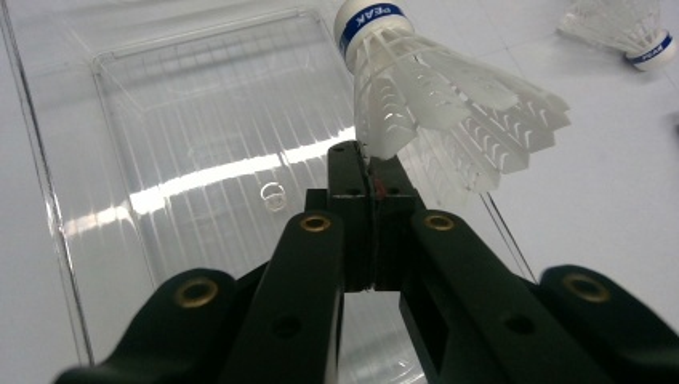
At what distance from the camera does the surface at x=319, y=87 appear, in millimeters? 234
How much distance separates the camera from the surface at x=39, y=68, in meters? 0.211
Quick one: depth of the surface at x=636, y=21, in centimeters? 24.2
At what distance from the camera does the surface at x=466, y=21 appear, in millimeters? 268
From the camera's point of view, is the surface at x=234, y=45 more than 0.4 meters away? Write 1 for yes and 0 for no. 0
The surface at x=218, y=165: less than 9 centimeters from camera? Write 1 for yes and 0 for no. 0
